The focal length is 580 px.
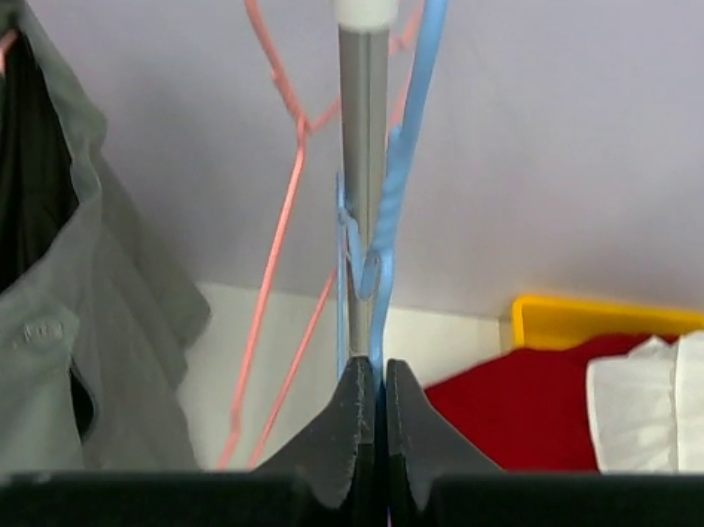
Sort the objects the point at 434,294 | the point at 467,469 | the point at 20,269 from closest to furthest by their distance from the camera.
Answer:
the point at 467,469 < the point at 20,269 < the point at 434,294

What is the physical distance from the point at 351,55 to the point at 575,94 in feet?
1.066

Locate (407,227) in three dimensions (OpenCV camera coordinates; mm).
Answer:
(61, -38, 635)

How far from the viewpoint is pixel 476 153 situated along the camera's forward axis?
0.546m

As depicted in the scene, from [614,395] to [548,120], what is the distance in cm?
28.2

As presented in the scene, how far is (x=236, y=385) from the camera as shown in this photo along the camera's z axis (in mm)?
670

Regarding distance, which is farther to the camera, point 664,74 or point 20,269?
point 664,74

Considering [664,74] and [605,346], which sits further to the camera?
[605,346]

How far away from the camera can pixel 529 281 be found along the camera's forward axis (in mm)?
676

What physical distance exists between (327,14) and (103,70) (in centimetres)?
21.2

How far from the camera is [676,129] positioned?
495mm

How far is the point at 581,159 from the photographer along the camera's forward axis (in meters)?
0.534

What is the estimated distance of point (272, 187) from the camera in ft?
2.014

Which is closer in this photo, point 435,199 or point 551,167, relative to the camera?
point 551,167

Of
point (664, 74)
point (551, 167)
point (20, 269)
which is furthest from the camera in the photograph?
point (551, 167)

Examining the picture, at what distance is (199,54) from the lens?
0.504 meters

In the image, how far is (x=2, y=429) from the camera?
238 millimetres

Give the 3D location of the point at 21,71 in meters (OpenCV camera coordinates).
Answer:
(-0.205, -0.119, 0.379)

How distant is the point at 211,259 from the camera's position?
2.367 ft

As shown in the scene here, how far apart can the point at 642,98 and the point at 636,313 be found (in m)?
0.299

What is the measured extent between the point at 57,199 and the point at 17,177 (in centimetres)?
2.8

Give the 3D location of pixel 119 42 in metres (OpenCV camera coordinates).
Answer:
(-0.193, -0.184, 0.506)

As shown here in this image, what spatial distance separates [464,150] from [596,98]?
122 mm
